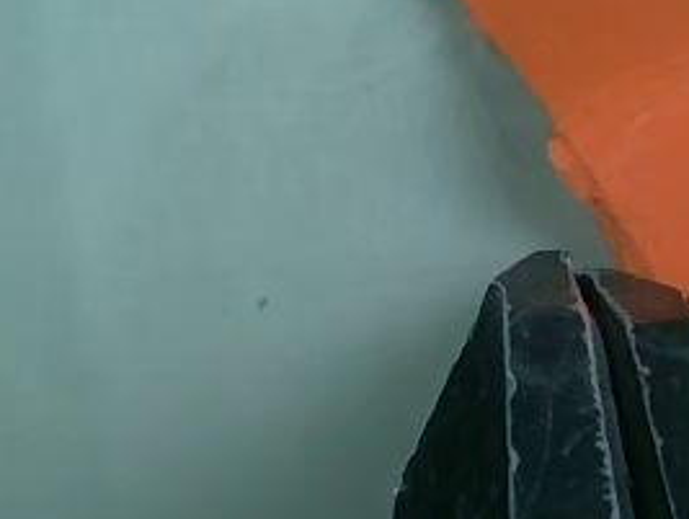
Could you work out the distance between the spot at 132,324 and the spot at 587,11 (metres)? Number only.
=> 0.06
Could you work out the distance between the spot at 470,442 and the spot at 303,40 (metres)? Number only.
=> 0.07
Could you work out the distance between the spot at 261,380 and the spot at 447,153 (metres)? Number only.
=> 0.03
